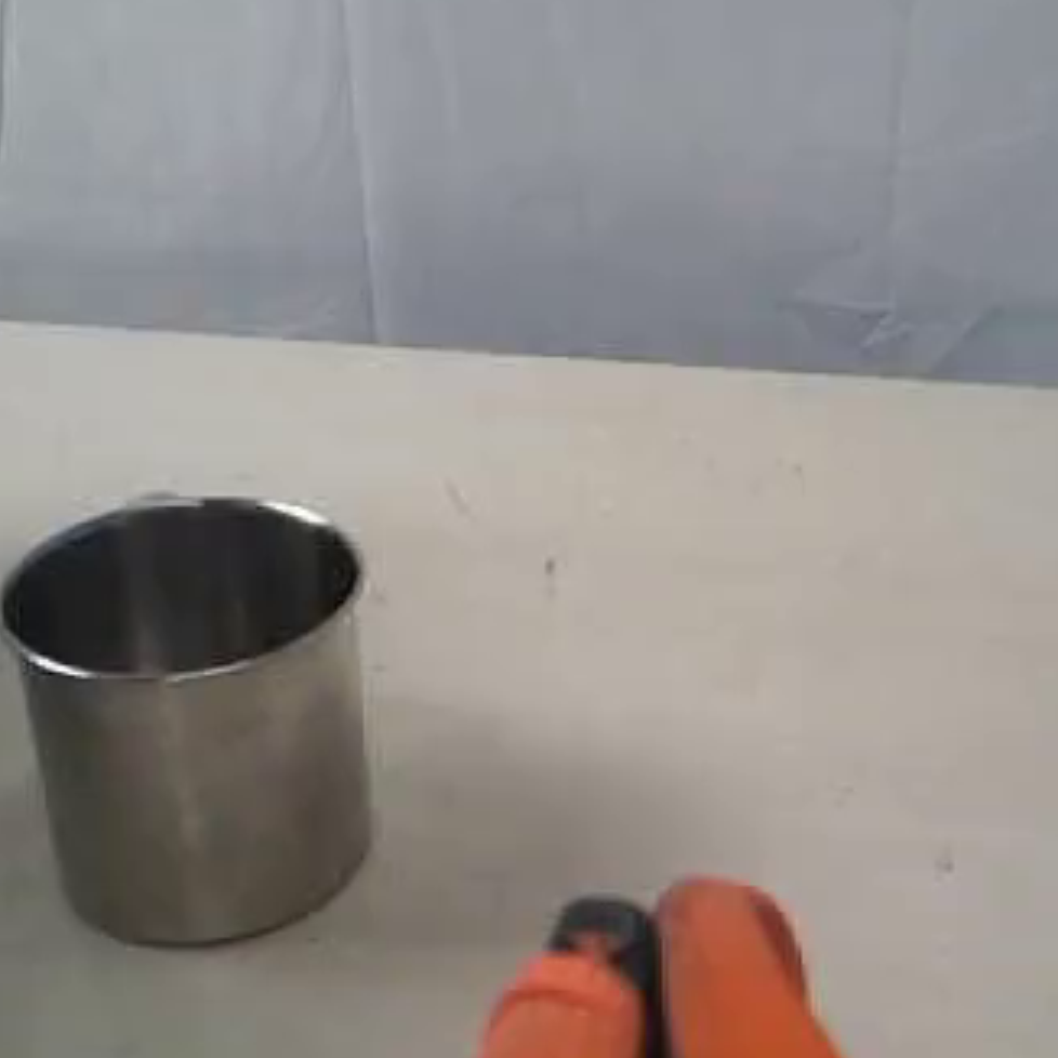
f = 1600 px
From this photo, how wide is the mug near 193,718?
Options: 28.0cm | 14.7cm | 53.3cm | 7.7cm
7.7cm
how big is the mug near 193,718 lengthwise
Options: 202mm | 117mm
117mm
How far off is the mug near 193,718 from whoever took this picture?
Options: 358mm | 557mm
358mm
